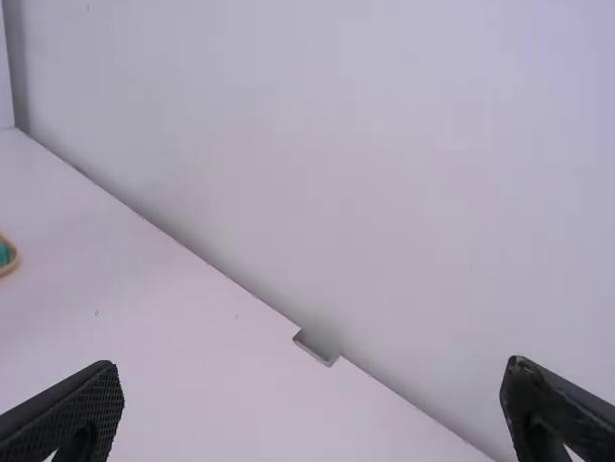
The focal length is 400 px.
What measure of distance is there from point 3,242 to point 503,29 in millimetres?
644

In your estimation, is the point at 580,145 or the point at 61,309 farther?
the point at 61,309

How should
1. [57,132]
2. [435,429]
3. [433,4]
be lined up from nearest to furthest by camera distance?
[433,4]
[435,429]
[57,132]

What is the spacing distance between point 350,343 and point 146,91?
490mm

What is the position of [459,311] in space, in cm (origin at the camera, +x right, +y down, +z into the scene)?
(17.8, 9.5, 46.1)

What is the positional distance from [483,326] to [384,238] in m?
0.15

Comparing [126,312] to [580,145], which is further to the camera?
[126,312]

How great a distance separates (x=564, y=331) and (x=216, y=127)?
1.623 feet

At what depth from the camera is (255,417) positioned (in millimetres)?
433

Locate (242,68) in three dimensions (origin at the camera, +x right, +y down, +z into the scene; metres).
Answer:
(-0.083, -0.210, 0.512)

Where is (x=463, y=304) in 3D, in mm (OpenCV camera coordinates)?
(180, 85, 457)

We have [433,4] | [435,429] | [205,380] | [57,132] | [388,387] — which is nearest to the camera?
[433,4]

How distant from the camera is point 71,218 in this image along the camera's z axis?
619 mm

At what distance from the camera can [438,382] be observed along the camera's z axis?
1.656 ft

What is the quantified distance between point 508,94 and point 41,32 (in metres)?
0.78

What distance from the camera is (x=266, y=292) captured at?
0.61m

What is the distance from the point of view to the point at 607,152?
1.133 feet

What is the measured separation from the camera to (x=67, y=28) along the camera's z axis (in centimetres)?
66.5

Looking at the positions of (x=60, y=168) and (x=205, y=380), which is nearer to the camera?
(x=205, y=380)

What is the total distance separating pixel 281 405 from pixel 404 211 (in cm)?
26.5

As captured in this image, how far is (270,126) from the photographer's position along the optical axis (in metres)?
0.52

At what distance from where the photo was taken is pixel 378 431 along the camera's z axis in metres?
0.46

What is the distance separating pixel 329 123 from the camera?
0.47 meters
